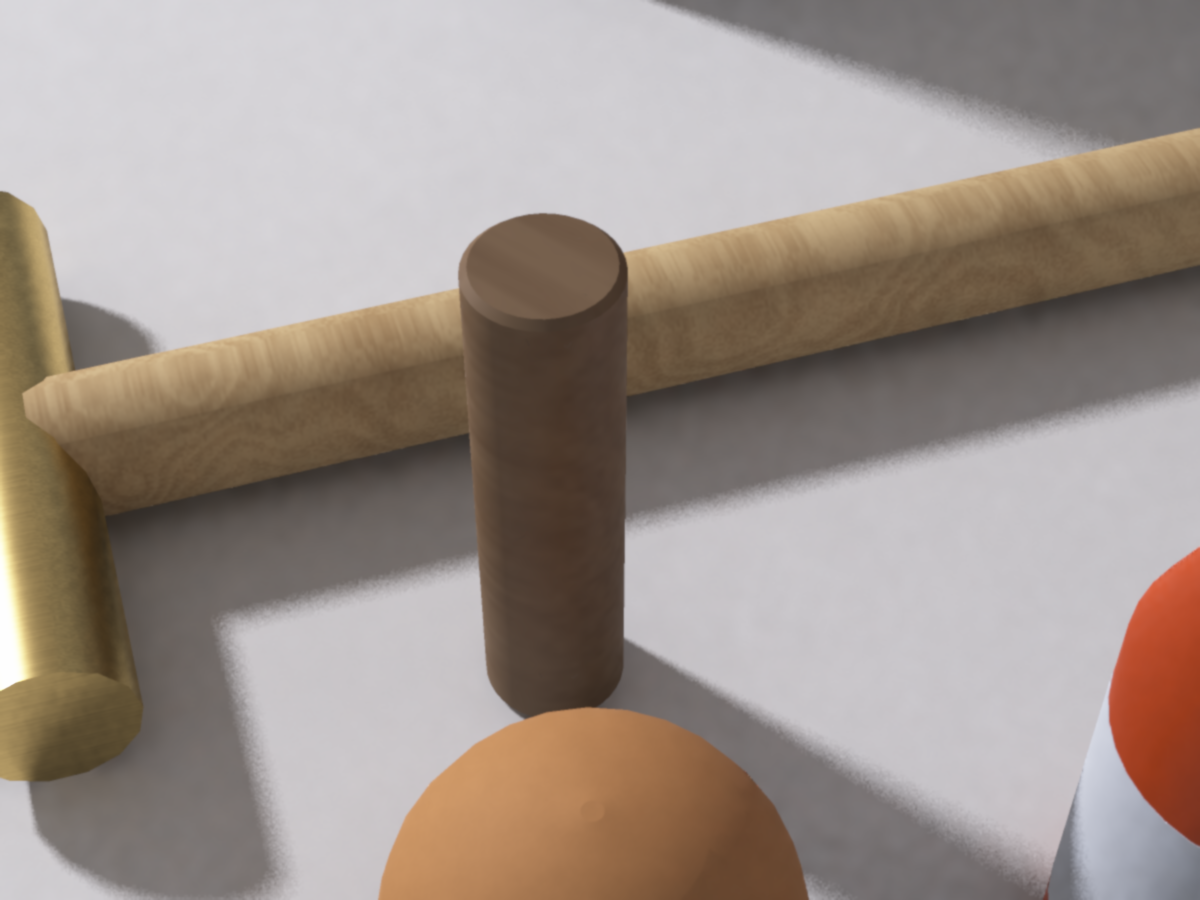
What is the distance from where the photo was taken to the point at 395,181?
0.416 meters

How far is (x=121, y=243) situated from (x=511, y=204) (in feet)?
0.246

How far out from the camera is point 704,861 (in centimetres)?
25.5

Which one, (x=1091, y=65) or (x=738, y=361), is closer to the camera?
(x=738, y=361)

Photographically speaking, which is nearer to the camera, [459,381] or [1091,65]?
[459,381]

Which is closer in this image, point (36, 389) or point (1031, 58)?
point (36, 389)

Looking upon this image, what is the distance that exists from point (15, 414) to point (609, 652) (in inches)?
4.06

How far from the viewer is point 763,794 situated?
27.5 cm

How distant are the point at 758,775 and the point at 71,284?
164mm

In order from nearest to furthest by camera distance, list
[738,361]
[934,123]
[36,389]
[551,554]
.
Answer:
1. [551,554]
2. [36,389]
3. [738,361]
4. [934,123]

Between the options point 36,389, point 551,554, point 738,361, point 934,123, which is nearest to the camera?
point 551,554

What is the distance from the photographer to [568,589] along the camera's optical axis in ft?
1.005

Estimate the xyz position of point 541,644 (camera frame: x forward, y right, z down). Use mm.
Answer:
(316, -9, 29)

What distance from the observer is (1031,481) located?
364mm

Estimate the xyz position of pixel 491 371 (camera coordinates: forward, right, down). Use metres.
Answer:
(0.275, -0.014, -0.010)

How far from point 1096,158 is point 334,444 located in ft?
0.481

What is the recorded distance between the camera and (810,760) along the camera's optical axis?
32.7 cm

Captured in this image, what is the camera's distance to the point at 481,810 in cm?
25.9

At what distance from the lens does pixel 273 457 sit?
350mm

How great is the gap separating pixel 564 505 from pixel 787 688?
0.209ft

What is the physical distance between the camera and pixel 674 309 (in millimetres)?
360

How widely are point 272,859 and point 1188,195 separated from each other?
198mm

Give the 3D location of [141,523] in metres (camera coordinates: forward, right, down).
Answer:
(0.359, -0.078, 0.012)
